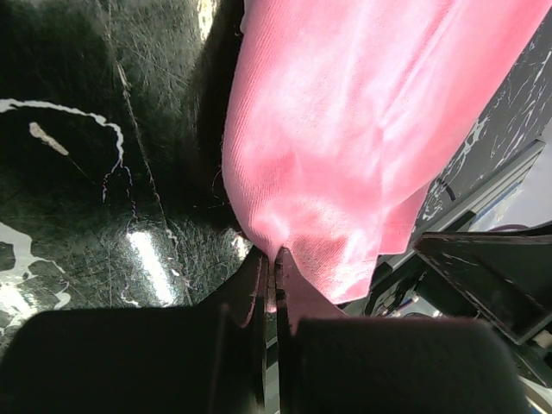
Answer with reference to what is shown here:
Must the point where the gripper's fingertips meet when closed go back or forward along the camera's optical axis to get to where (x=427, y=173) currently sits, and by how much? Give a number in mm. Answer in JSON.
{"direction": "forward", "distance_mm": 83}

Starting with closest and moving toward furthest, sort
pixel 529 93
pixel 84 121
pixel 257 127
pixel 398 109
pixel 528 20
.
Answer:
1. pixel 84 121
2. pixel 257 127
3. pixel 398 109
4. pixel 528 20
5. pixel 529 93

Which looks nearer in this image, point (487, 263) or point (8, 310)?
point (8, 310)

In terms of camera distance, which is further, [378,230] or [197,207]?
[378,230]

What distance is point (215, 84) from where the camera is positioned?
106mm

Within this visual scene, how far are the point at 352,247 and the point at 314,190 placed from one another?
0.042 m

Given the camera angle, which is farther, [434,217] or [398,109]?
[434,217]

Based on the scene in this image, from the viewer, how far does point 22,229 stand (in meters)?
0.092

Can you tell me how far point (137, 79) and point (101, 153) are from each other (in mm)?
23

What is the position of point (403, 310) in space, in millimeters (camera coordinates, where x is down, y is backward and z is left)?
(137, -455, -171)

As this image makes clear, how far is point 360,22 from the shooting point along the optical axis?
0.124m

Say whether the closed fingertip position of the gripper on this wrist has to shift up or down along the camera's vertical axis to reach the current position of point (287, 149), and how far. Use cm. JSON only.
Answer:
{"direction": "up", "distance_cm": 4.3}

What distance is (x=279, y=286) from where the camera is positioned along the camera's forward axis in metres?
0.096

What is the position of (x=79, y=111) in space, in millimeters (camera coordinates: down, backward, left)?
(-25, -85, 51)

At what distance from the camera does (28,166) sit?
8.5cm

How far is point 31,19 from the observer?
0.070m

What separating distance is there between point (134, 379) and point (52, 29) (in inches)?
3.10

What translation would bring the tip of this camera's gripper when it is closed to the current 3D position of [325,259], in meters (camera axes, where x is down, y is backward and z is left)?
(0.004, -0.013, -0.025)

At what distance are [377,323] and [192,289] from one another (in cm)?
13.5

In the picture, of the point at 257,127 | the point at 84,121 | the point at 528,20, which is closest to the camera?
the point at 84,121

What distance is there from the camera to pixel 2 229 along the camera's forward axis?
0.089 meters

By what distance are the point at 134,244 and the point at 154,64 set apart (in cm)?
6.3

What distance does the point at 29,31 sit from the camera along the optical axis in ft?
0.233

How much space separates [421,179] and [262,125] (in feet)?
0.508

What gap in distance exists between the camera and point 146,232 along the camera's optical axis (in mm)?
121

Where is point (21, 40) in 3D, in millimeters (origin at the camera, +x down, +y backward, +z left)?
(-36, -71, 54)

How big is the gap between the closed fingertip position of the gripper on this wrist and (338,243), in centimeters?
3.5
